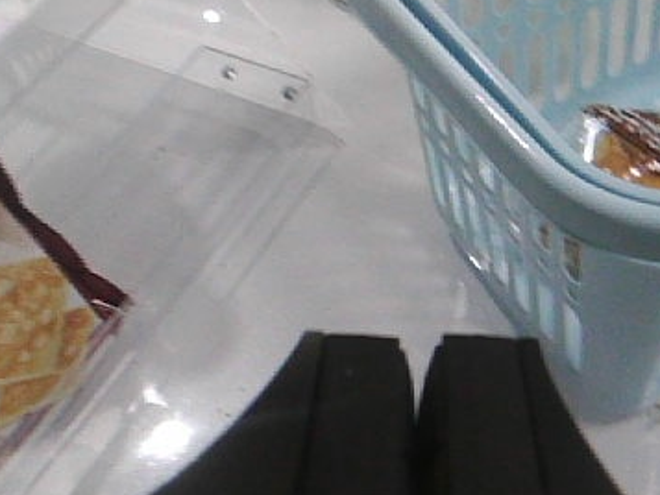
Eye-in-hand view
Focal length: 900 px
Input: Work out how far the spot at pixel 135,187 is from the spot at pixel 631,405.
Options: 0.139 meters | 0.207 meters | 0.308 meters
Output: 0.308 meters
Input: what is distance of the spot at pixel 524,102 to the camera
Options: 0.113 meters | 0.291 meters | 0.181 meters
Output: 0.291 meters
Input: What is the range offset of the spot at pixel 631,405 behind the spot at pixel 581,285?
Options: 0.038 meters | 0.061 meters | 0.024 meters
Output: 0.061 meters
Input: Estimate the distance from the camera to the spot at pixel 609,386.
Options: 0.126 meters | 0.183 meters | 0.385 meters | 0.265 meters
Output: 0.385 meters
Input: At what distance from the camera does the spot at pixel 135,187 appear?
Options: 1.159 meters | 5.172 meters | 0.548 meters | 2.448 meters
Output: 0.548 meters
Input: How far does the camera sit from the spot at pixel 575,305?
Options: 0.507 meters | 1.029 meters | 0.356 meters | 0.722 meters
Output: 0.356 meters
